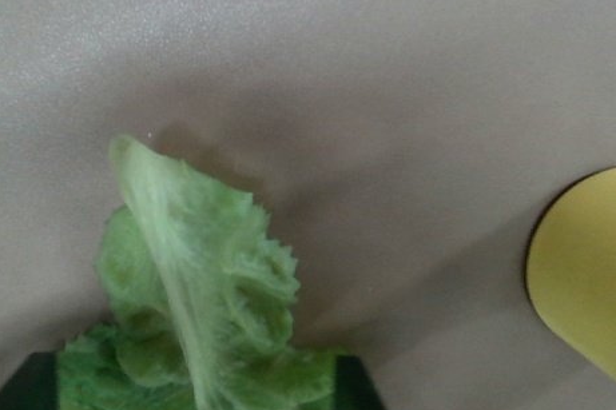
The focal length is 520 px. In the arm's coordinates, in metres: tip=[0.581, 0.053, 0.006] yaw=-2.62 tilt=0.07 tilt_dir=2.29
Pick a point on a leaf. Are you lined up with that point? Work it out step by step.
Leaf: at (191, 317)
Going straight down, the gripper lands at: (200, 371)
Gap right in the picture ≈ -0.001 m
Gap up in the picture ≈ 0.024 m
Picture right, in the arm's axes = (cos(yaw), sin(yaw)) = (cos(-2.62), sin(-2.62)) = (-0.867, -0.498)
Picture up, in the arm's axes = (-sin(yaw), cos(yaw)) = (0.498, -0.867)
Move = gap right × picture right + gap up × picture up = -0.001 × (-0.867, -0.498) + 0.024 × (0.498, -0.867) = (0.013, -0.020) m
Target = tip + move = (0.581, 0.053) + (0.013, -0.020) = (0.594, 0.033) m
Distance to move = √(0.013² + (-0.020)²) = 0.024 m
Lined up (within 0.02 m)? 0.024 ≥ 0.02, so no
